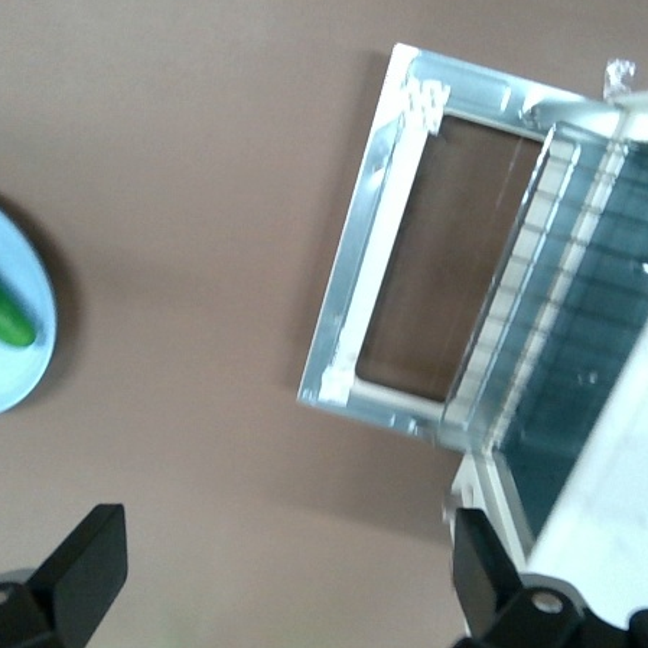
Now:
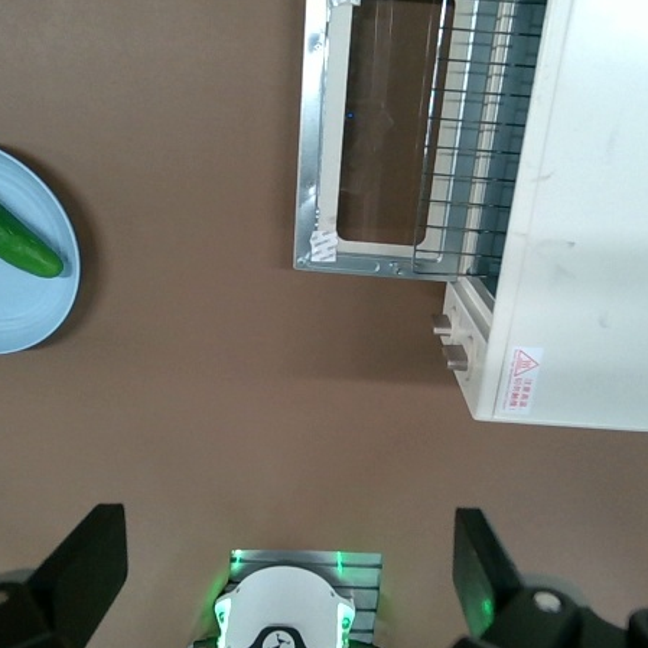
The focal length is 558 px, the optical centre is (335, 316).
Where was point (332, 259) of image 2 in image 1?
[343, 400]
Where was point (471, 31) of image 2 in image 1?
[557, 197]
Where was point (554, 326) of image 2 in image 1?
[591, 608]
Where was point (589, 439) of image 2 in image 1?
hidden
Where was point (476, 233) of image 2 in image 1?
[512, 413]
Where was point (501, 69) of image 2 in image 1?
[582, 248]
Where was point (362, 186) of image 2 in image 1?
[393, 325]
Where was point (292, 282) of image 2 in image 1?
[290, 407]
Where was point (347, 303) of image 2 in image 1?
[346, 442]
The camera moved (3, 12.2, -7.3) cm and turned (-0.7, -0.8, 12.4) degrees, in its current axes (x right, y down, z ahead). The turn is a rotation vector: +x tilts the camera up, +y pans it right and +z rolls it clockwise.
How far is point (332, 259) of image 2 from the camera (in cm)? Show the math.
Same point in image 1: (343, 400)
Lens distortion: small
With the camera's turn undone = (343, 400) rotated by (0.7, 0.8, -12.4) degrees = (368, 389)
Shift in y = 389 − 259 = 130 px
Pixels from centre = 389 − 316 = 73 px
Depth = (focal length × move down − pixels from centre × move ahead) / shift = (558 × 12.2 − 73 × (-7.3)) / 130 = (6807.6 − (-532.9)) / 130 = 7340.5 / 130 = 56.5 cm
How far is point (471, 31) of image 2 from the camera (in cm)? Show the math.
Same point in image 1: (557, 197)
Lens distortion: small
With the camera's turn undone = (557, 197) rotated by (0.7, 0.8, -12.4) degrees = (535, 143)
Shift in y = 143 − 31 = 112 px
Pixels from centre = 143 − 316 = -173 px
Depth = (focal length × move down − pixels from centre × move ahead) / shift = (558 × 12.2 − (-173) × (-7.3)) / 112 = (6807.6 − 1262.9) / 112 = 5544.7 / 112 = 49.5 cm
